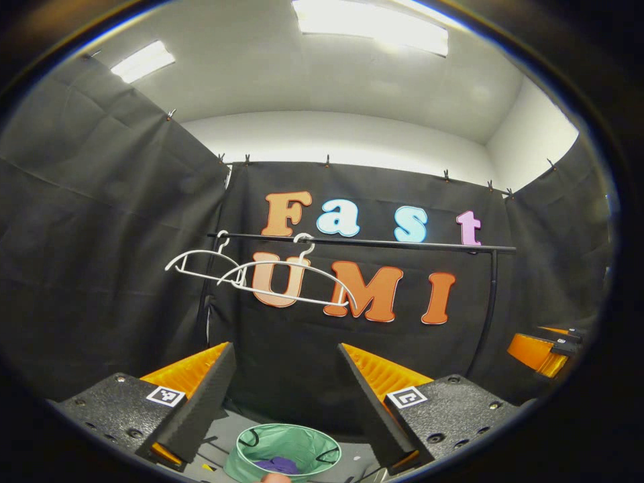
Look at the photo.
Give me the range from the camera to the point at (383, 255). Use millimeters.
910 mm.
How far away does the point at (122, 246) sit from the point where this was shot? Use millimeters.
474 mm.
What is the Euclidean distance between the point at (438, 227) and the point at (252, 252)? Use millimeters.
929 mm.
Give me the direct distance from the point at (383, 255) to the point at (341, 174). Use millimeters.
505 mm.
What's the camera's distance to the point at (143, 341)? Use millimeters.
489 mm.
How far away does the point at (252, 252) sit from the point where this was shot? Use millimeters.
970 mm.
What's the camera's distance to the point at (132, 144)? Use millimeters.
460 mm.
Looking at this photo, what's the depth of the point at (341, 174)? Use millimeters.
1050 mm.
